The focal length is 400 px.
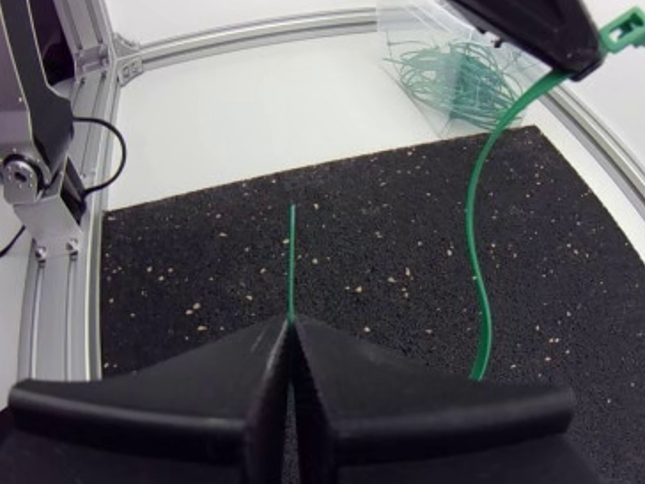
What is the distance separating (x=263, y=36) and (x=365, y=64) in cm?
19.8

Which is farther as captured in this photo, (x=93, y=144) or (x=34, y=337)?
(x=93, y=144)

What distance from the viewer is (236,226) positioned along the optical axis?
40.0 centimetres

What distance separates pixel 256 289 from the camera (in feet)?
1.178

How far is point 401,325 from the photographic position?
339mm

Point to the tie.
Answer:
(474, 220)

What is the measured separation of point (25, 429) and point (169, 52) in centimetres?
72.0

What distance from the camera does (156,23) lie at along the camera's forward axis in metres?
0.594

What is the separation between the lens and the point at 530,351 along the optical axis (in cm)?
32.1

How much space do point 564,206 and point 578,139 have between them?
0.184 meters

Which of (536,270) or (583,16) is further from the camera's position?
(536,270)

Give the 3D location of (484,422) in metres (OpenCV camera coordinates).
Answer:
(0.018, 0.020, 0.039)

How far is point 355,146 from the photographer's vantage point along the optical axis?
48.9 centimetres

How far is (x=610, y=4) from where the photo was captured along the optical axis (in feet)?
1.311

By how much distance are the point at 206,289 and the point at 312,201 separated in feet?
0.475

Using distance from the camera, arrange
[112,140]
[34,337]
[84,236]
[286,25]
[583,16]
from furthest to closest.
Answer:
[286,25]
[112,140]
[84,236]
[34,337]
[583,16]

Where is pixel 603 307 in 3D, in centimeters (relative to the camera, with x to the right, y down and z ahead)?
(29.5, 7.3, 34.3)

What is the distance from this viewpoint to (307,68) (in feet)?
1.996
